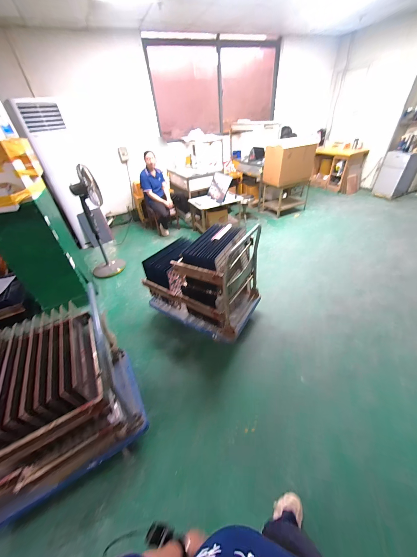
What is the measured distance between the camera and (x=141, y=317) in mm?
1929

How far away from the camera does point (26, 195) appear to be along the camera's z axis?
147.3 cm

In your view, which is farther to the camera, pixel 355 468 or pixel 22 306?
pixel 22 306

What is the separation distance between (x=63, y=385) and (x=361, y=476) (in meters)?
1.46

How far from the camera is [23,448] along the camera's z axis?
703mm

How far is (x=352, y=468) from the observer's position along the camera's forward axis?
1.08 m

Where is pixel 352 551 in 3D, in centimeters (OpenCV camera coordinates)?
(58.7, 111.5, 85.2)

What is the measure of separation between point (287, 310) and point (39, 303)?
2173 millimetres

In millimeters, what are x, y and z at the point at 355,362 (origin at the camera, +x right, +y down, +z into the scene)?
(1038, 589, 1474)

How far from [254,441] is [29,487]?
3.470ft

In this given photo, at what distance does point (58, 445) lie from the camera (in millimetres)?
878

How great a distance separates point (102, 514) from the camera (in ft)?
3.28

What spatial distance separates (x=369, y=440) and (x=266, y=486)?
64.8 cm

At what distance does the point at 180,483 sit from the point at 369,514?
2.870 ft

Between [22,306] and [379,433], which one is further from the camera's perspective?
[22,306]

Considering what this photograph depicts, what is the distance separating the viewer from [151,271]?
162.9 centimetres

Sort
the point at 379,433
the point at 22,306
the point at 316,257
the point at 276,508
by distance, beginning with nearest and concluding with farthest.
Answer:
the point at 276,508 < the point at 379,433 < the point at 22,306 < the point at 316,257

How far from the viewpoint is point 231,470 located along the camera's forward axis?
3.524ft

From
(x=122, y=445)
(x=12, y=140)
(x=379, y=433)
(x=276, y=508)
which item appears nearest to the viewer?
(x=276, y=508)

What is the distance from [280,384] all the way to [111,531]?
1097mm

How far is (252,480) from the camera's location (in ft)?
3.40

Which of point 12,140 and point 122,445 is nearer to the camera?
point 122,445

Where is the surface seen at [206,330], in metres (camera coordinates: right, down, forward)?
(-0.015, 0.398, 1.614)
